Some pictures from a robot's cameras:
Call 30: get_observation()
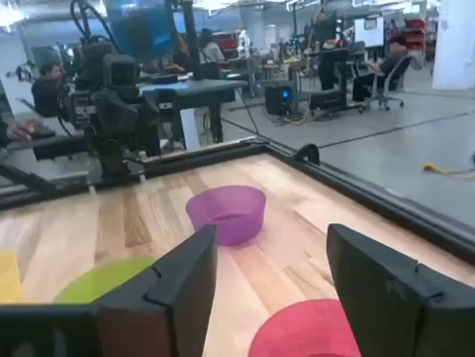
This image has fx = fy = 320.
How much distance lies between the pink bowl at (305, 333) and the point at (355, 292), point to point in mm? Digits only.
228
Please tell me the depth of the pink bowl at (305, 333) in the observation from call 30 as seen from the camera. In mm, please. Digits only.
283
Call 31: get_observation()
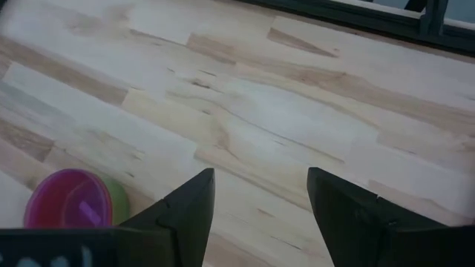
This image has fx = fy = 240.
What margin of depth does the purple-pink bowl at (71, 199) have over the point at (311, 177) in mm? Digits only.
229
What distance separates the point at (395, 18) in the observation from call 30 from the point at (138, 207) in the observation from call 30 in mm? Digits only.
4528
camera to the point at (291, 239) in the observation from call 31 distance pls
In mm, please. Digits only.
287
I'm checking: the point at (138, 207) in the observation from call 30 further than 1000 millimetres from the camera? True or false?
False
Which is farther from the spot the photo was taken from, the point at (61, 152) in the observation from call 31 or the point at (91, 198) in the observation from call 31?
point at (61, 152) in the observation from call 31
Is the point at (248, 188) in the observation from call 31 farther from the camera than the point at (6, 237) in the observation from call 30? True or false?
False
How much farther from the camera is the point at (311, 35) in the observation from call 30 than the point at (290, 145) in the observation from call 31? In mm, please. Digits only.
3706
